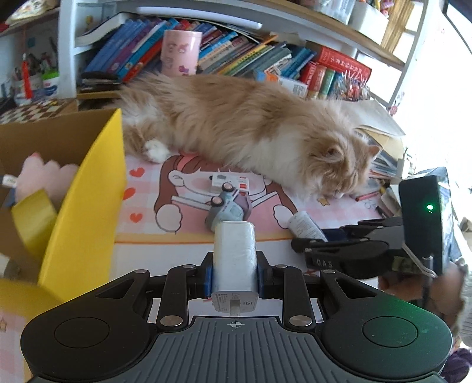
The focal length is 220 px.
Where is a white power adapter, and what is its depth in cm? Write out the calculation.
Location: (234, 259)
Edges: (212, 268), (256, 268)
Apparent size = 256 - 212 = 44 px
Physical size ~ 2.3 cm
Distance from the camera = focal length * physical size / apparent size = 220 * 2.3 / 44 = 11.5 cm
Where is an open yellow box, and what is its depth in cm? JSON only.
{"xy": [85, 206], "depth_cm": 14.2}
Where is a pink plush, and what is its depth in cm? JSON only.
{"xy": [50, 177], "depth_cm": 18.3}
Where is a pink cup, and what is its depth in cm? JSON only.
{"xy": [180, 53], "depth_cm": 38.5}
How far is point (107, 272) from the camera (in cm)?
18.7
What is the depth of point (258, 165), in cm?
36.4
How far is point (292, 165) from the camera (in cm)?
33.2
